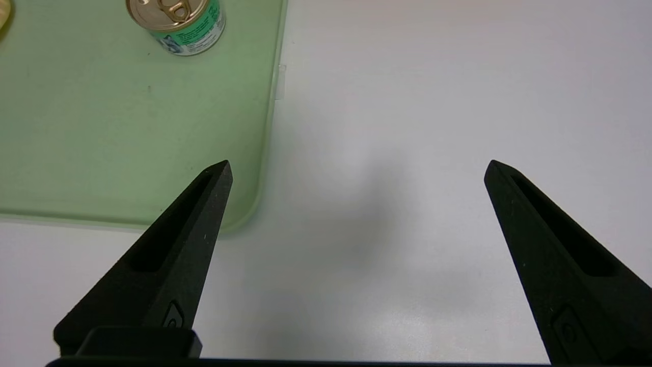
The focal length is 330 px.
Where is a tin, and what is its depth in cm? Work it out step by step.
Location: (184, 22)
Endpoints: (143, 28), (223, 28)
Size in the image = 223 − 143 = 80 px
Real size ≈ 6.1 cm
Depth = focal length × real size ÷ size in the image = 330 × 6.1 ÷ 80 = 25.2 cm
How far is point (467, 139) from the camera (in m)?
0.251
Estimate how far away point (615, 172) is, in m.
0.239
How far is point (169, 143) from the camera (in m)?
0.259
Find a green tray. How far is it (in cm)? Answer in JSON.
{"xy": [125, 113], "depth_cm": 26.8}
